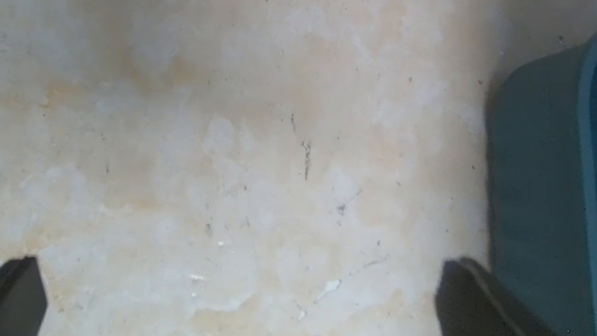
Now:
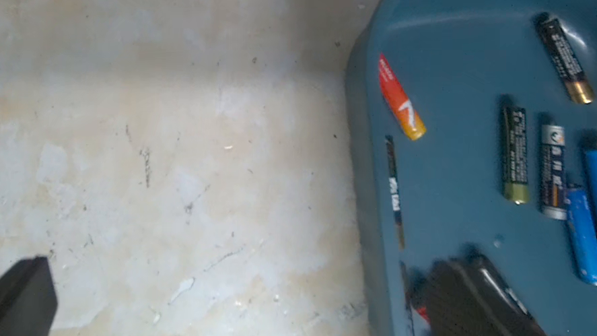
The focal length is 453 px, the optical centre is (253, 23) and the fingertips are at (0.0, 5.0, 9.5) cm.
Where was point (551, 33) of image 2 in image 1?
out of view
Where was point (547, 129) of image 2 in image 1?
out of view
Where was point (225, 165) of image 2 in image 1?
[377, 174]
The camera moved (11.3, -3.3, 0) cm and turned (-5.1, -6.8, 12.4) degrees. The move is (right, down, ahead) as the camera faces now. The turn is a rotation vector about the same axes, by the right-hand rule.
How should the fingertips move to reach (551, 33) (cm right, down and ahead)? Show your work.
Same point in image 1: out of view, so can't triangulate
Estimated depth ≈ 23.9 cm
Right of the camera = (x - centre x) × depth / focal length = (551 - 253) × 23.9 / 453 = 15.7 cm
Down from the camera = (y - centre y) × depth / focal length = (33 - 23) × 23.9 / 453 = 0.5 cm
From the fingertips = (right, down, depth) - fingertips = (15.7, 0.5, 23.9) - (0.0, 5.0, 9.5) = (15.7, -4.5, 14.4) cm
If I closed now, would that point be between the fingertips? no
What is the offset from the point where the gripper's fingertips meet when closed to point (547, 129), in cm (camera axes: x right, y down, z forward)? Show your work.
Same point in image 1: out of view, so can't triangulate
Estimated depth ≈ 22.9 cm
Right of the camera ≈ 14.9 cm
Down from the camera ≈ 5.0 cm
From the fingertips = (right, down, depth) - fingertips = (14.9, 5.0, 22.9) - (0.0, 5.0, 9.5) = (14.9, 0.0, 13.4) cm
If I closed now, would that point be between the fingertips? no
